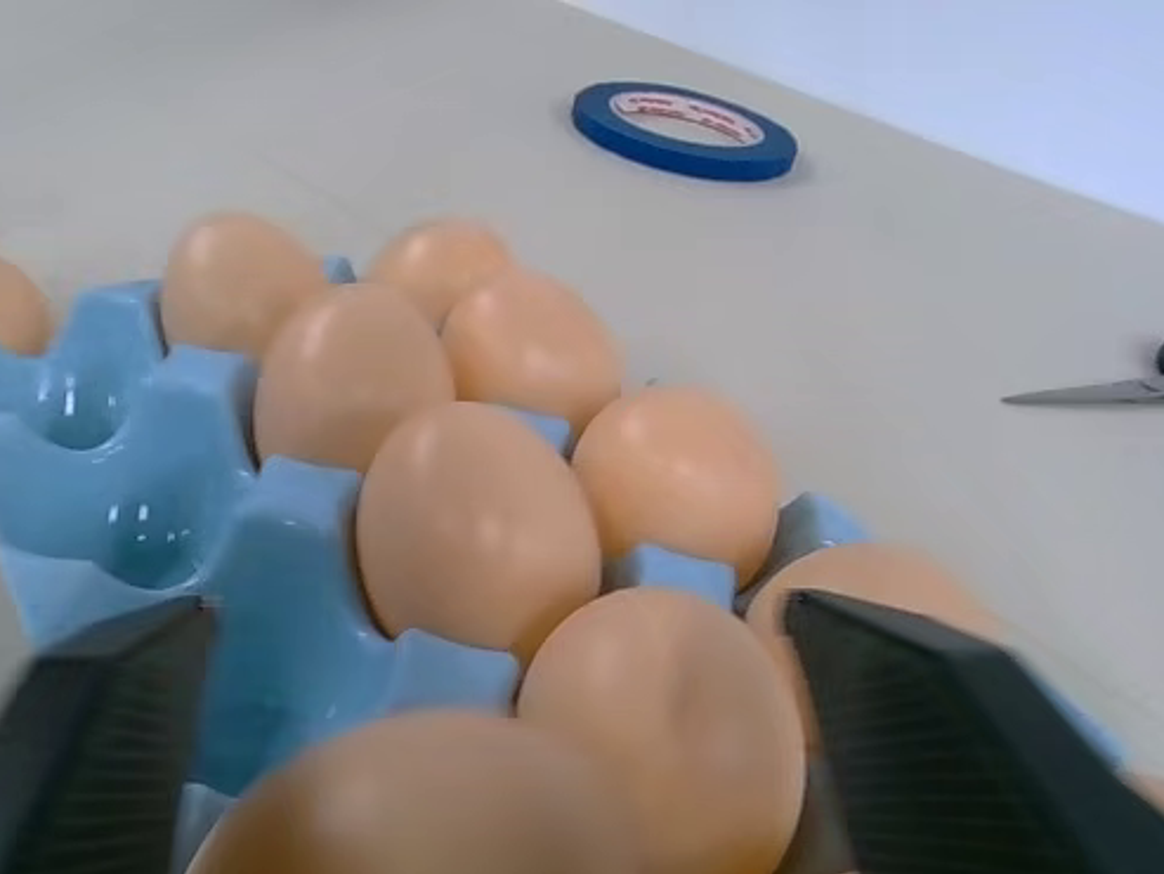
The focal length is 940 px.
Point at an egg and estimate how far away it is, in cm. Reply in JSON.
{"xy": [478, 549], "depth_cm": 14.7}
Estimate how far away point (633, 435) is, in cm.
17.3
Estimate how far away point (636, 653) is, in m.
0.126
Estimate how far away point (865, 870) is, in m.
0.087
